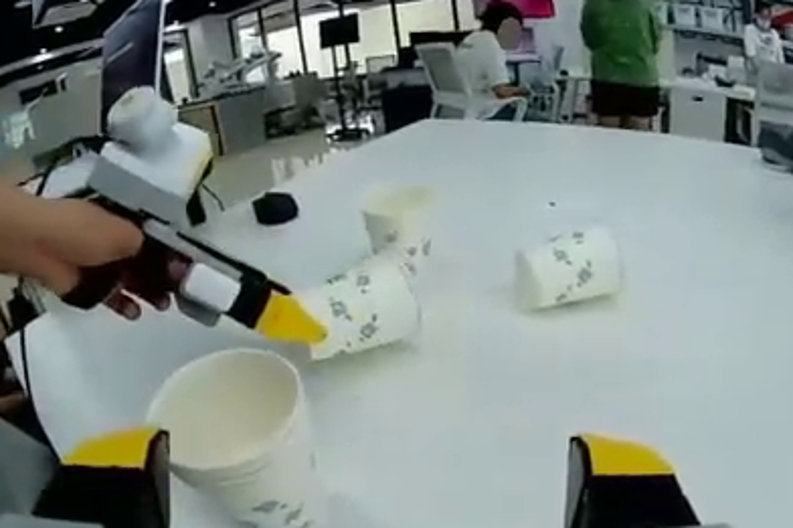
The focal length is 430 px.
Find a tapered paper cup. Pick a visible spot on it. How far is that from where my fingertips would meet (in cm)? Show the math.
Where the fingertips would meet: at (401, 408), depth ≈ 12.8 cm
Tapered paper cup: at (367, 308), depth ≈ 30.2 cm
Forward = object depth - fingertip depth = 30.2 - 12.8 = 17.4 cm
Right of the fingertips ≈ -1.1 cm
Down from the fingertips ≈ -0.3 cm
Total distance = sqrt(forward^2 + right^2 + down^2) = sqrt(17.4^2 + (-1.1)^2 + (-0.3)^2) = 17.4 cm
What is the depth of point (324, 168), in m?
0.88
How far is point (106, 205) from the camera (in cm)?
23.2
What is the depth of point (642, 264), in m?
0.39
